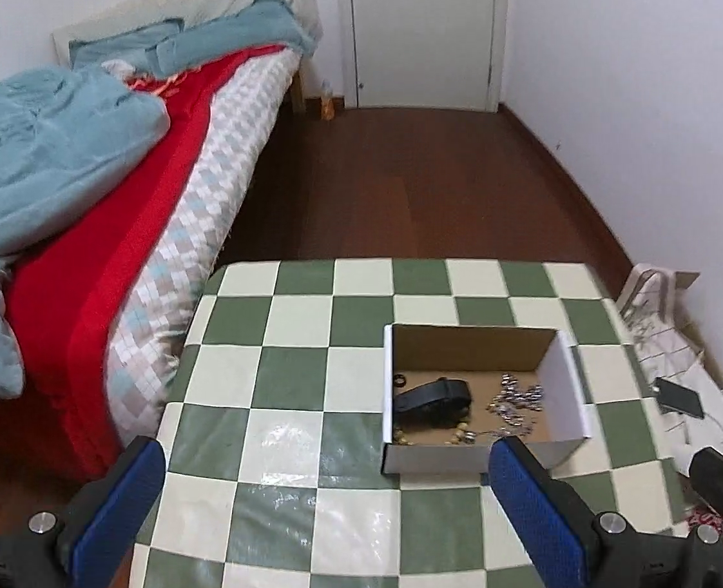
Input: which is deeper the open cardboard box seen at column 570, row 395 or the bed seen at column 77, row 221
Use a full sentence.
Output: Between the open cardboard box seen at column 570, row 395 and the bed seen at column 77, row 221, the greater distance from the camera belongs to the bed.
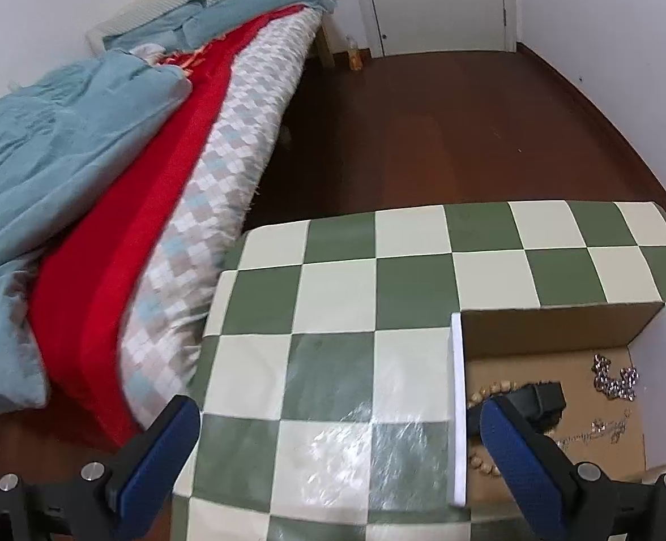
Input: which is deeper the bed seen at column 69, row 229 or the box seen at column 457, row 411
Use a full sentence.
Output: Between the bed seen at column 69, row 229 and the box seen at column 457, row 411, the greater distance from the camera belongs to the bed.
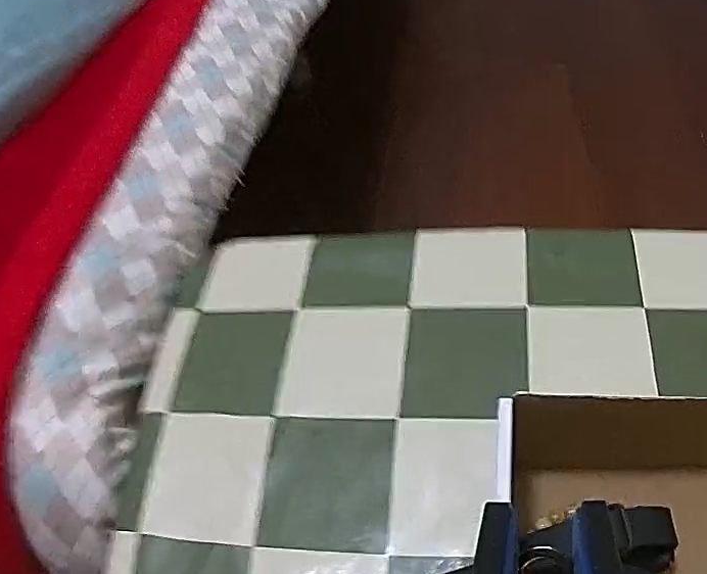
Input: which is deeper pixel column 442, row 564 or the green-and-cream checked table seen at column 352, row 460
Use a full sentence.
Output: Between pixel column 442, row 564 and the green-and-cream checked table seen at column 352, row 460, the greater distance from the camera belongs to the green-and-cream checked table seen at column 352, row 460.
